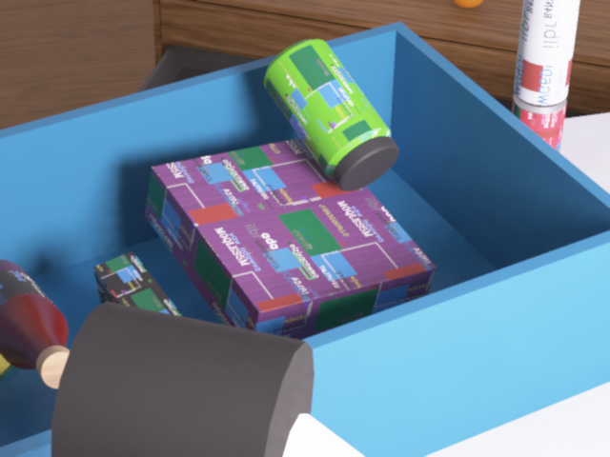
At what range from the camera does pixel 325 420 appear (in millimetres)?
1288

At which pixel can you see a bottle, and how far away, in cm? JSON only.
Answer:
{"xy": [30, 326], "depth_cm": 129.9}

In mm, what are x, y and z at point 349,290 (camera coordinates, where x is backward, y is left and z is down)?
(-1389, -38, 54)

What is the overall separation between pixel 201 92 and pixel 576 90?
1113mm

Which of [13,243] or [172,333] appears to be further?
[13,243]

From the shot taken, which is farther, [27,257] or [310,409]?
[27,257]

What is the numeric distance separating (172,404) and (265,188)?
696mm

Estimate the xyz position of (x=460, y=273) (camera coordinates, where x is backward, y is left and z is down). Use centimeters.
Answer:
(-158.1, -15.3, 4.5)

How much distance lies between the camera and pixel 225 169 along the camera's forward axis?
1.49 meters

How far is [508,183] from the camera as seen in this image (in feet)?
5.00

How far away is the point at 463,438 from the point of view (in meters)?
1.40

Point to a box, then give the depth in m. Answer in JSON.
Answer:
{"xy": [283, 241], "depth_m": 1.424}

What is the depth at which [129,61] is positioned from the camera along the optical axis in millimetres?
3369

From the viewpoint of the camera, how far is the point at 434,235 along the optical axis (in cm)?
163.0

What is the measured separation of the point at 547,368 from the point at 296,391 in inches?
24.04

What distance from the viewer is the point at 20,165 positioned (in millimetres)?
1486

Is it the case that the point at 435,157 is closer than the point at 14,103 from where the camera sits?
Yes

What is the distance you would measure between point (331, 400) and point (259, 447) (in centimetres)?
49.7

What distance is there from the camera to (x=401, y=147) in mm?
1690
